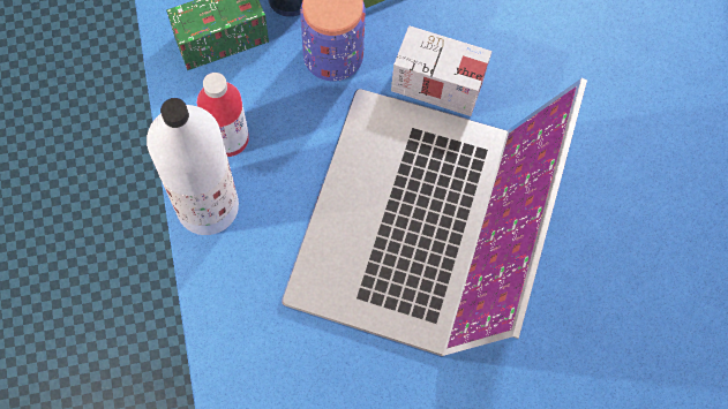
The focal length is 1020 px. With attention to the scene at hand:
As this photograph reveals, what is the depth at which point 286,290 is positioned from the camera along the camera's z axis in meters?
1.366

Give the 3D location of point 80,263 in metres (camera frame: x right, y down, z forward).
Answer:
(-0.661, 0.137, 2.348)

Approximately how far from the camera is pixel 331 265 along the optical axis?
1380 millimetres

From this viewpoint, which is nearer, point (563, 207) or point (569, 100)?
point (569, 100)

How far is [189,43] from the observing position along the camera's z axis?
1.422 metres

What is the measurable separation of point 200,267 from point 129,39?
1325 millimetres

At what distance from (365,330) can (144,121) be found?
4.270 ft

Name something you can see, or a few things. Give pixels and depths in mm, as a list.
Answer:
- box (440, 70): 1407 mm
- laptop (433, 222): 1403 mm
- bottle (193, 166): 1182 mm

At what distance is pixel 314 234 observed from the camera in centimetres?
139.4

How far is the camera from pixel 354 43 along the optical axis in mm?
1401

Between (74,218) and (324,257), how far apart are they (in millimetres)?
1186

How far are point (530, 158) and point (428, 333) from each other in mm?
264

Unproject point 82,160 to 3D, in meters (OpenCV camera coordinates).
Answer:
(-0.682, -0.106, 2.437)

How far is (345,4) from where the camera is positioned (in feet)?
4.485

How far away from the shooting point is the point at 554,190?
1212 mm

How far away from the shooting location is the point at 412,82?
1.438 metres
